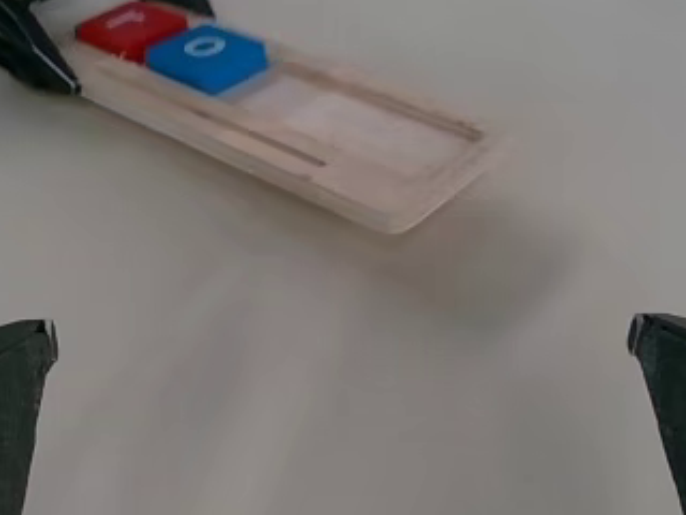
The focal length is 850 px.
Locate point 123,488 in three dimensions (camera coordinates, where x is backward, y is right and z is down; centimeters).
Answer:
(-18.3, -4.9, 5.1)

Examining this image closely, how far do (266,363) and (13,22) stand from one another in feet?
0.57

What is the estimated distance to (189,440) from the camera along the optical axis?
0.19 meters

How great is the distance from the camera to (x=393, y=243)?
25.1 cm

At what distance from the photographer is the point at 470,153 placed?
0.850 feet

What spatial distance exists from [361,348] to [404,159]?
0.07 meters

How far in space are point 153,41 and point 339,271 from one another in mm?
133

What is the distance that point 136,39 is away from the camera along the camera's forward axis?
1.031 feet

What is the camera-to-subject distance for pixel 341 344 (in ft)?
0.72

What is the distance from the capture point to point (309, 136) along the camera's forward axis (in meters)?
0.27

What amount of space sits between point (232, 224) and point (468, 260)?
7.2 cm

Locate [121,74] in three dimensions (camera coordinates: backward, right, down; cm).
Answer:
(-29.9, -7.9, -6.5)

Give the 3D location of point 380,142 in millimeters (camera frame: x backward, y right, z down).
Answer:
(-268, 12, -36)

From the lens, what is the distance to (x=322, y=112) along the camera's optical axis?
0.931 ft

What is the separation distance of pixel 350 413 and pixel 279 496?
0.092ft

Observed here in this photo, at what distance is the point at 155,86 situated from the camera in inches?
11.53

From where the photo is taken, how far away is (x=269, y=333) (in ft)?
0.73

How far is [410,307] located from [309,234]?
4.2cm
